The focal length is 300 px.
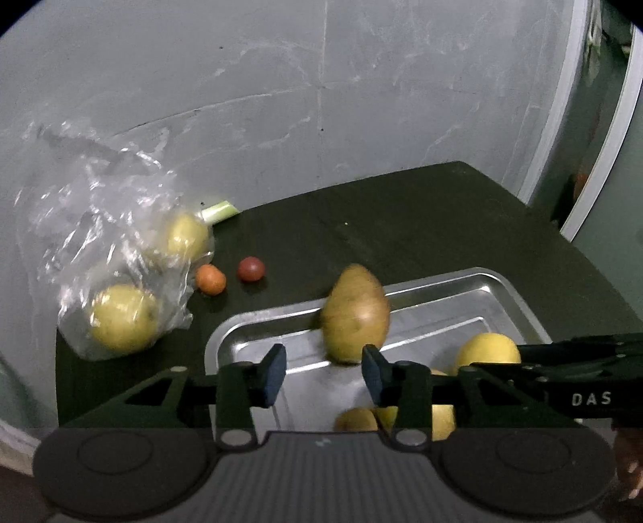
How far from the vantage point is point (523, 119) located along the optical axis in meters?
0.526

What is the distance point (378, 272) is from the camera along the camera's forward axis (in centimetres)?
29.8

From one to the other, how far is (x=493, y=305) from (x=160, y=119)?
0.382 meters

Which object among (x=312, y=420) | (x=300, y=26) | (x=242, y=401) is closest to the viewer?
(x=242, y=401)

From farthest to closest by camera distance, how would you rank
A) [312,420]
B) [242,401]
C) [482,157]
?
1. [482,157]
2. [312,420]
3. [242,401]

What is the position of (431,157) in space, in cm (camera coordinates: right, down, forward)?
(18.7, -20.9, 46.4)

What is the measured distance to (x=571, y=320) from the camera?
26.2cm

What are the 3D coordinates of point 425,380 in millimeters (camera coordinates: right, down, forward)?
(33, 33, 89)

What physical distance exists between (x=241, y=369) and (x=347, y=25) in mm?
352

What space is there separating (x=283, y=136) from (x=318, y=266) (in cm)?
15.9

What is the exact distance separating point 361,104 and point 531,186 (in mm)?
719

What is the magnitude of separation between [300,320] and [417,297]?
0.362 ft

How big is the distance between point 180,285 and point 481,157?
61.0cm

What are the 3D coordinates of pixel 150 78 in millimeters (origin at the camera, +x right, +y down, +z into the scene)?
(-158, -185, 198)

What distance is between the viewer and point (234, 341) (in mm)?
232

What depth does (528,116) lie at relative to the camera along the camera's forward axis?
528 millimetres

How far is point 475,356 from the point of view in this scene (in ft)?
0.603

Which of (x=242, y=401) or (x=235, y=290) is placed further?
(x=235, y=290)

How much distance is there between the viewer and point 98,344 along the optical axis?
196 mm

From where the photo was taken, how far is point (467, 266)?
1.022 ft

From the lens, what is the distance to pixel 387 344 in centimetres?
24.4

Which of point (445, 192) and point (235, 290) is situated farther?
point (445, 192)
